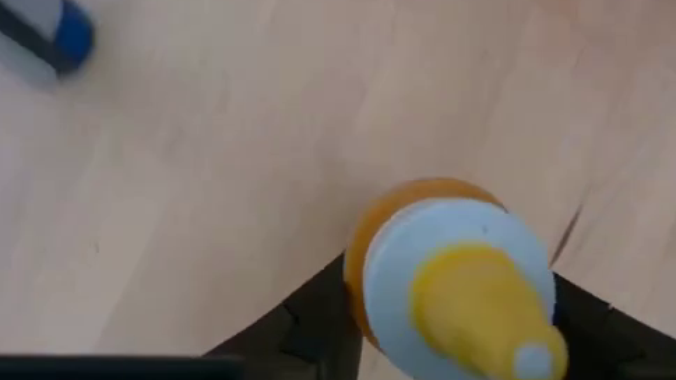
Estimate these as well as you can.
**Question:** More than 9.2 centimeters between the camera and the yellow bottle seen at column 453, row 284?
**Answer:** no

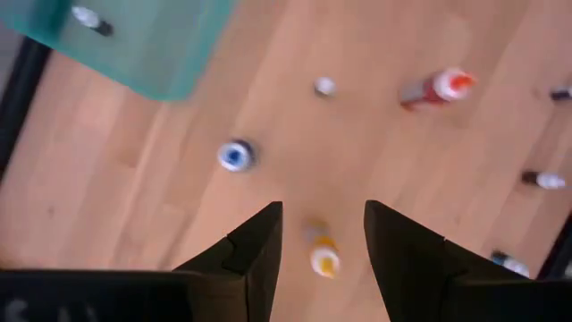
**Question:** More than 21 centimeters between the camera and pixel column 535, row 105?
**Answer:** yes

